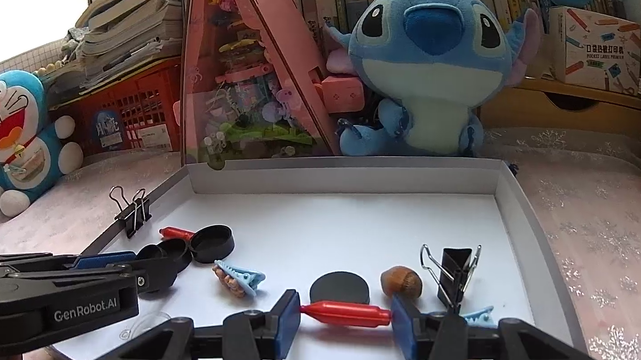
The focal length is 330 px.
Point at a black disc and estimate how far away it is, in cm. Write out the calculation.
Position in the image: (347, 287)
Opposite edges: (311, 286), (368, 288)
Span in the image = √((368 − 311)² + (288 − 286)²) = 57 px
True span ≈ 3.3 cm
Distance from the camera = focal length × true span / span in the image = 330 × 3.3 / 57 = 19.1 cm
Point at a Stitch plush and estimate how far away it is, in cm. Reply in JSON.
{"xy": [427, 45], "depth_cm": 22.8}
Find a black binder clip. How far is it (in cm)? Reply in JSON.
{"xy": [134, 215], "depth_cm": 23.7}
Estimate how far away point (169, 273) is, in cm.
18.2
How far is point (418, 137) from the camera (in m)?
0.270
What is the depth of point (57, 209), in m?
0.340
